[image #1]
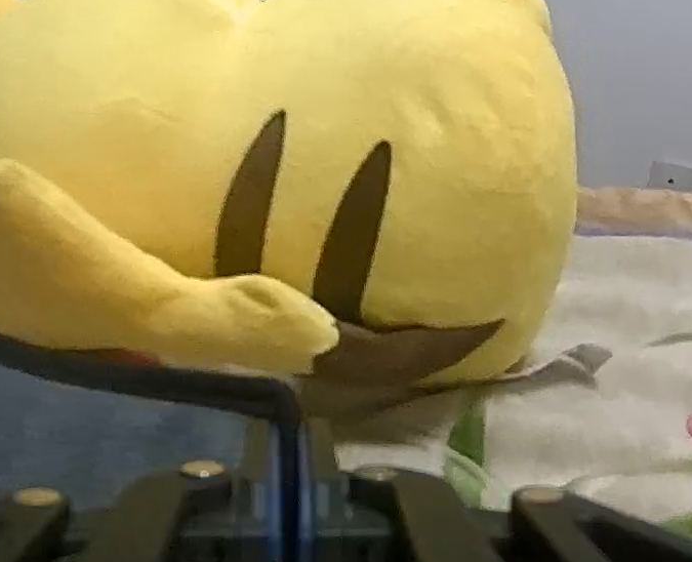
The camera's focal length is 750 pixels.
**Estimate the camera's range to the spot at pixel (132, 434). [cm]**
16.4 cm

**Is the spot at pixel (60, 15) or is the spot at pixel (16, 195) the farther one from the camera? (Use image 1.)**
The spot at pixel (60, 15)

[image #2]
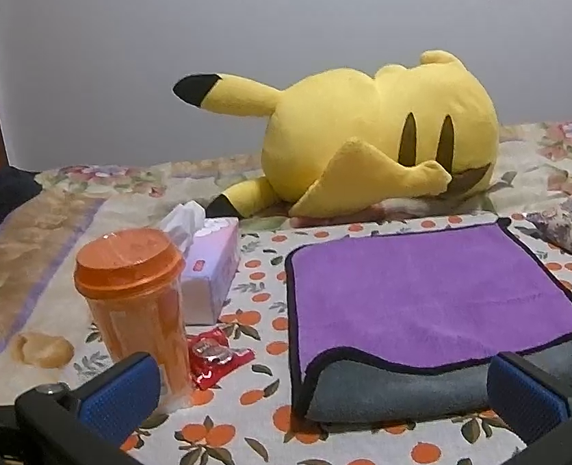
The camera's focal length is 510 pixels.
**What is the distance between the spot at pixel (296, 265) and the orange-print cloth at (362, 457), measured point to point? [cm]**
30.2 cm

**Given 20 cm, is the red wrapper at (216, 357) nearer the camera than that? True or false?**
False

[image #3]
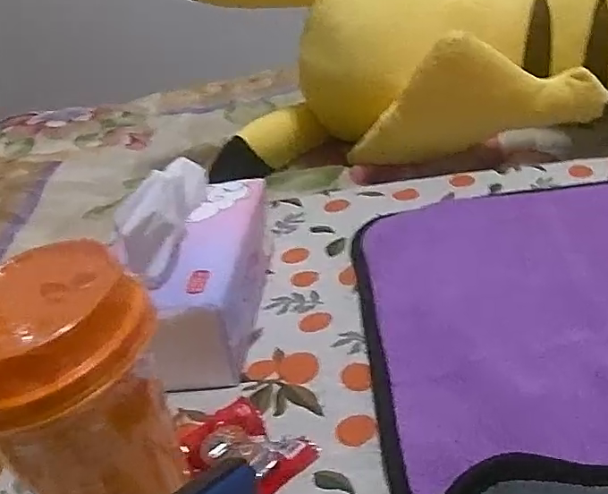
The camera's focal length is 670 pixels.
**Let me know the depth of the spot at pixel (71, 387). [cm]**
19.1 cm

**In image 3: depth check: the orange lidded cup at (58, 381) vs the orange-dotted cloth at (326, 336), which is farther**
The orange-dotted cloth

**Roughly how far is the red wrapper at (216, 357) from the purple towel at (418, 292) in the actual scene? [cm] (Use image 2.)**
22.2 cm

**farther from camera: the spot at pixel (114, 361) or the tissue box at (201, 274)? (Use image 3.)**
The tissue box at (201, 274)

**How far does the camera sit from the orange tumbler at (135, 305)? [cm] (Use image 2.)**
33.8 cm

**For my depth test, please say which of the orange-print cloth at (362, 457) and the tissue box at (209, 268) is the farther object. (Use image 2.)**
The tissue box

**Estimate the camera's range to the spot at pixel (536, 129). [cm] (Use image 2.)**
108.6 cm

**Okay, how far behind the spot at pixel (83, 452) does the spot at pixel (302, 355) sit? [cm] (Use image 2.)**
36.5 cm

